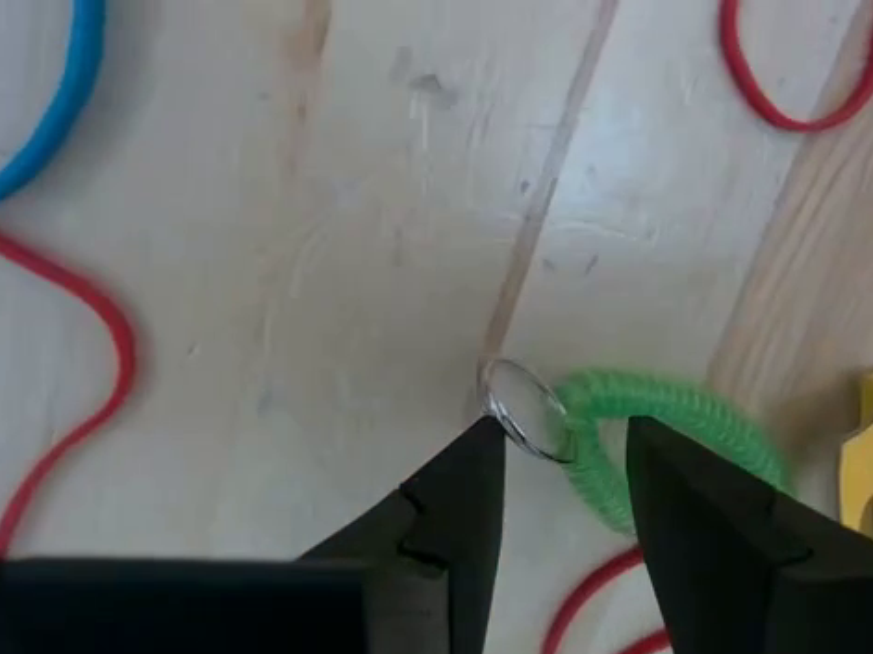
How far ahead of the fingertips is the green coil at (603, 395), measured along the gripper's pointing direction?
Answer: 0.013 m
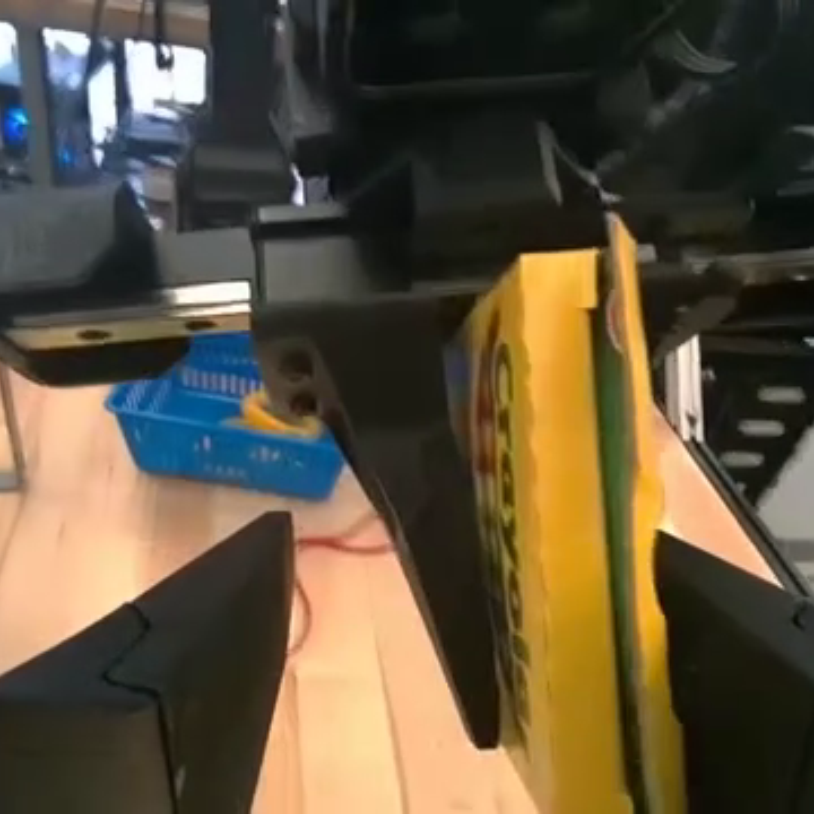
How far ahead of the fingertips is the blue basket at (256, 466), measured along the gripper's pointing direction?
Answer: 0.320 m
